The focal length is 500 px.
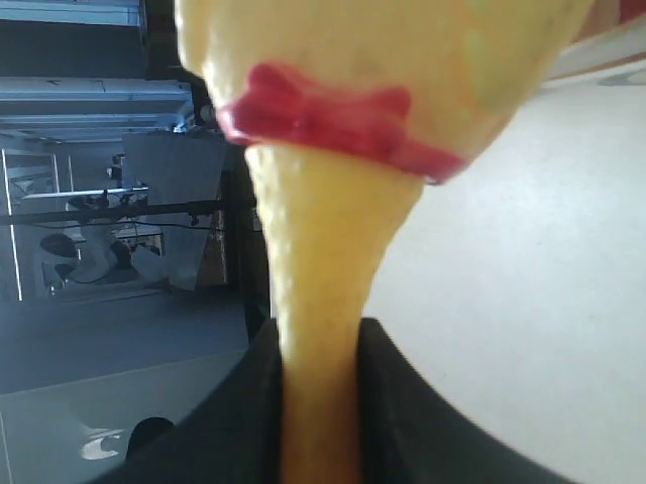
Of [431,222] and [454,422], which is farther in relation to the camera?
[431,222]

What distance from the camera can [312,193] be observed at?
8.7 cm

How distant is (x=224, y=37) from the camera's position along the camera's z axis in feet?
0.268

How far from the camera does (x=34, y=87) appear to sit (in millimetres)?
3432

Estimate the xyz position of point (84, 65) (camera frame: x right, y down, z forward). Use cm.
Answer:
(-119.9, -78.9, 253.4)

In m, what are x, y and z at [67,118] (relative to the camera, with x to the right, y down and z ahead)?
(-2.080, -0.839, 4.098)

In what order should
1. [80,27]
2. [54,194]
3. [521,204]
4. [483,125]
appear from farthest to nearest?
1. [54,194]
2. [80,27]
3. [521,204]
4. [483,125]

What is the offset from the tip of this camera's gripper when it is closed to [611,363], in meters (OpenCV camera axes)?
(0.161, 0.047, 0.159)

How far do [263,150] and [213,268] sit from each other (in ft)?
6.491

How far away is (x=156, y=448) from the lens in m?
0.068

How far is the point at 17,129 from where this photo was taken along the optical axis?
4.143 m

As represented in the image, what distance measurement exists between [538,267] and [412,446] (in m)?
0.291

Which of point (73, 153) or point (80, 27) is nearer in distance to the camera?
point (80, 27)

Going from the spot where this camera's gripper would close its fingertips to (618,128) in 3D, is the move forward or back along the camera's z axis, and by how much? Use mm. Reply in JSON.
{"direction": "forward", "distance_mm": 147}

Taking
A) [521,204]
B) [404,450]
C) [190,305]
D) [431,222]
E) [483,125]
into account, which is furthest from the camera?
[190,305]

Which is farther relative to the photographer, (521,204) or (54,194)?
(54,194)

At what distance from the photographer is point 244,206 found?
1.764m

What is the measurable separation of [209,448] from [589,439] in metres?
0.303

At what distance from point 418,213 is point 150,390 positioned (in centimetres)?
132.7

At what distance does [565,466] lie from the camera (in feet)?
1.030

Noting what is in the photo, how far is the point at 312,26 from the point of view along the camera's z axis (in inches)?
3.09

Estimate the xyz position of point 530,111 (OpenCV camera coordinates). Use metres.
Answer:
(0.136, -0.072, 0.327)

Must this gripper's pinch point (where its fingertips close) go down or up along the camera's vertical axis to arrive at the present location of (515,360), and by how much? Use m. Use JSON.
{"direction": "down", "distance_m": 0.066}

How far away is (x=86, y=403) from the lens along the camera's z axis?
1.497 m

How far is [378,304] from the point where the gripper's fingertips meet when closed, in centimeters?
44.3

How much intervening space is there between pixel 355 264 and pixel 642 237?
22.8cm

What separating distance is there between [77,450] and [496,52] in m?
1.751
